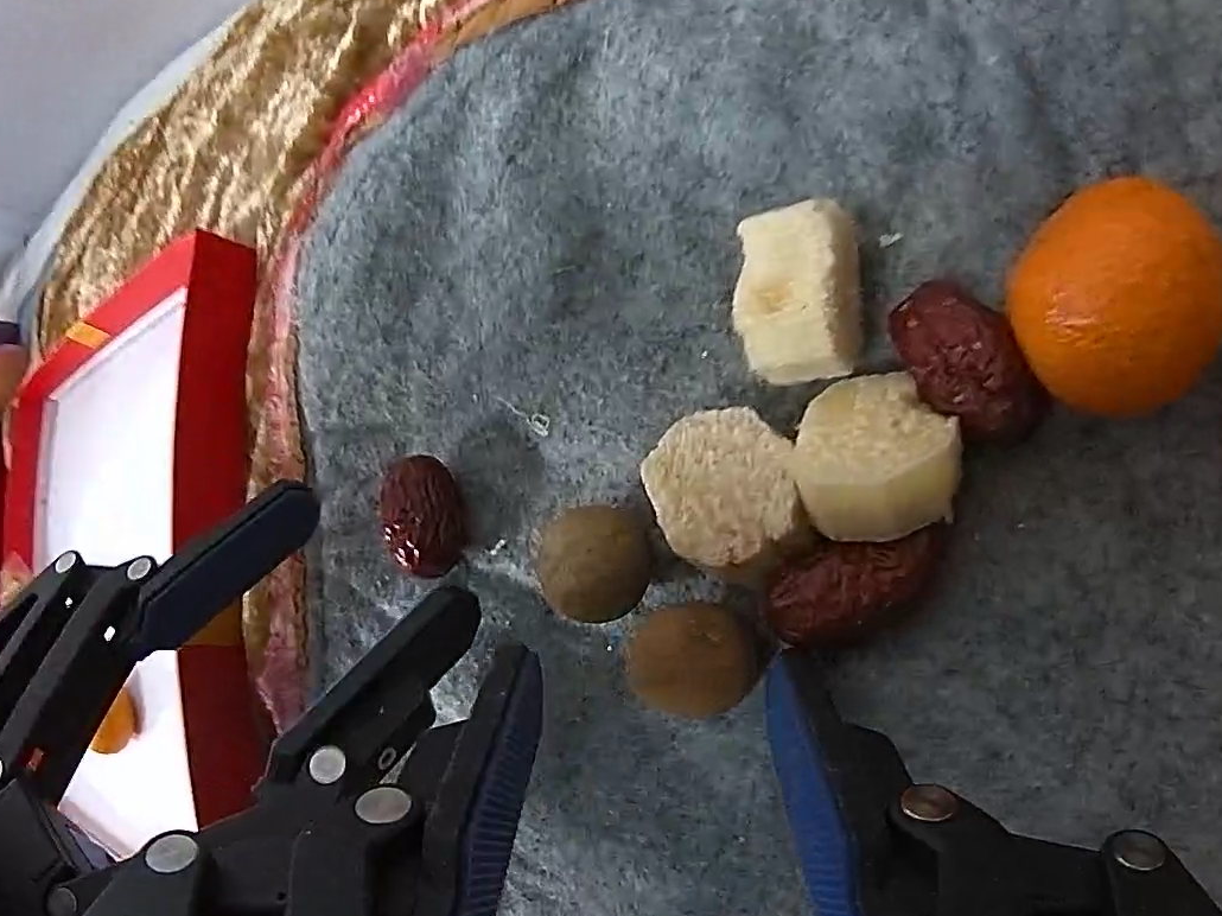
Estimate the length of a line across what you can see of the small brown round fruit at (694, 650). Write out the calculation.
Real span ≈ 2.1 cm
Edges: (694, 600), (694, 719)
Apparent span = 719 − 600 = 119 px
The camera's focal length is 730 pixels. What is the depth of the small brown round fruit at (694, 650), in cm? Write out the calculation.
Depth = focal length × real span / apparent span = 730 × 2.1 / 119 = 12.9 cm
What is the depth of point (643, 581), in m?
0.14
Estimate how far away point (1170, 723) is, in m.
0.09
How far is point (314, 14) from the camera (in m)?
0.21
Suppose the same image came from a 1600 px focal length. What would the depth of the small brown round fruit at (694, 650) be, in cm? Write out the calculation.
Depth = focal length × real span / apparent span = 1600 × 2.1 / 119 = 28.2 cm
